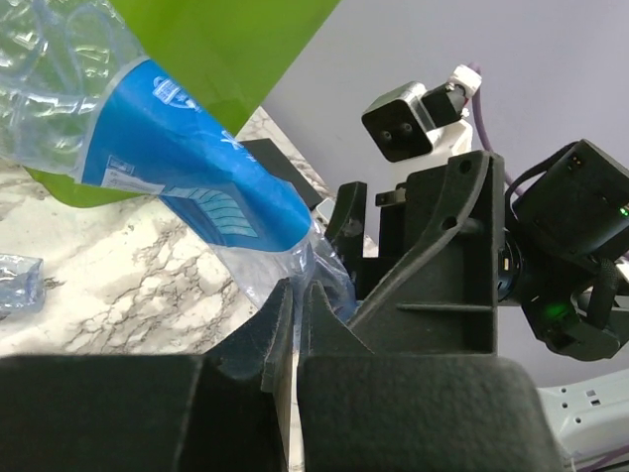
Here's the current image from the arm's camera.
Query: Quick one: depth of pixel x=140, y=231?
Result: 44.9 centimetres
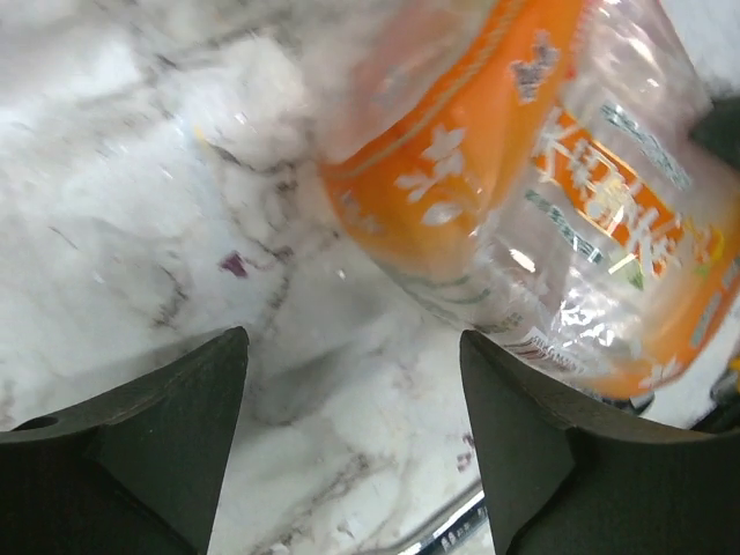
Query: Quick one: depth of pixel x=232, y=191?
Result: 14.5 centimetres
